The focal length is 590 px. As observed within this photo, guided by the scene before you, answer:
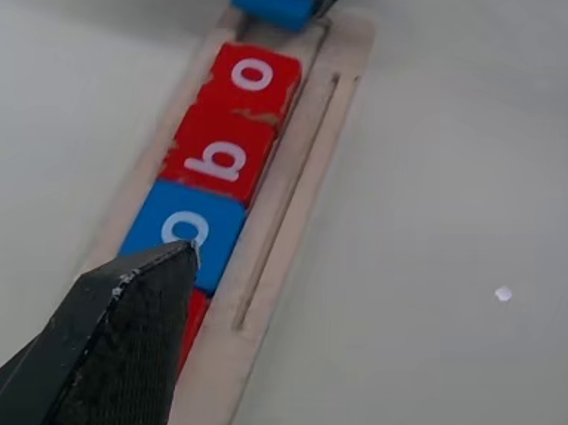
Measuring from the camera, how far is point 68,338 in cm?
6.7

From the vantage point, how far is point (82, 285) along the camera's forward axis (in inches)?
2.96

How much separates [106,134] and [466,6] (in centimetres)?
14.9

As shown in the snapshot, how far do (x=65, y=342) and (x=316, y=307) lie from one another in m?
0.115

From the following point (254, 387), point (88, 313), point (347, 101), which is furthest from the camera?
point (347, 101)

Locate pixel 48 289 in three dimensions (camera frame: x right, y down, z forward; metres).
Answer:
(-0.069, 0.023, 0.181)

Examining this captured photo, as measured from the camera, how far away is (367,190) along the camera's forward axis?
0.193 metres

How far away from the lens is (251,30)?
230mm

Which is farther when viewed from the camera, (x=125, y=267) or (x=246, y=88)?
(x=246, y=88)

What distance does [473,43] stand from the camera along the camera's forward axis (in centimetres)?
22.6

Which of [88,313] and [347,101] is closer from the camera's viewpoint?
[88,313]

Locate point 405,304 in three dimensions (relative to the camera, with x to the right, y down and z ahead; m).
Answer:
(0.037, 0.028, 0.176)

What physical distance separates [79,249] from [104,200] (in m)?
0.018

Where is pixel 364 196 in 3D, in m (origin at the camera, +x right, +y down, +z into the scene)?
(0.027, -0.005, 0.192)

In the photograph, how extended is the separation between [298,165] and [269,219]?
23 millimetres

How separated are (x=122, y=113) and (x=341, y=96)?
0.077 m

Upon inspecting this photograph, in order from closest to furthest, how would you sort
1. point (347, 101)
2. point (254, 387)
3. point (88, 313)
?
point (88, 313) → point (254, 387) → point (347, 101)

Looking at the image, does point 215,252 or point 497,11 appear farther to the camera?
point 497,11

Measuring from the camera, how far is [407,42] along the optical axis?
0.223m

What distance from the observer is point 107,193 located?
0.196 m

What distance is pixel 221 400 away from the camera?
6.37 inches

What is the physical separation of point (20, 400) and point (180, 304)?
3.5 cm

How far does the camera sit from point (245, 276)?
180 mm
